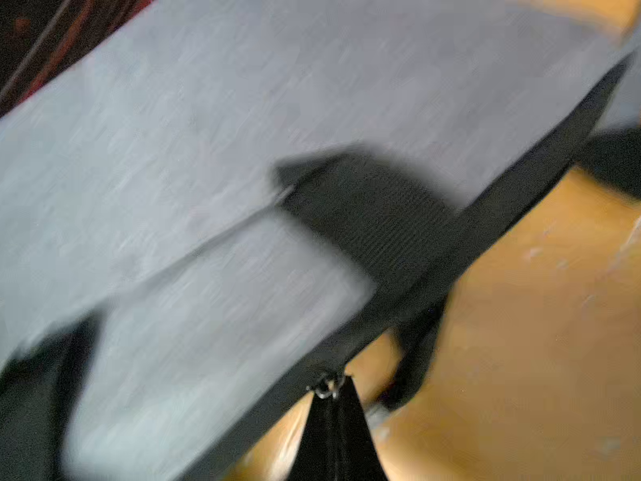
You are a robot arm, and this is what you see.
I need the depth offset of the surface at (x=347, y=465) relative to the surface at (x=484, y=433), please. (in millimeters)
-58
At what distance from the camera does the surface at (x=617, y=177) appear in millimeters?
126
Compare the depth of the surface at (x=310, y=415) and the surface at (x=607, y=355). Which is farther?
surface at (x=607, y=355)
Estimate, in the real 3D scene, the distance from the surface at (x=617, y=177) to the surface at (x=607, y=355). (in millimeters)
77
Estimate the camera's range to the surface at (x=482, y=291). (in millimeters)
133
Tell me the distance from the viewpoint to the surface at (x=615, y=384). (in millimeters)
111
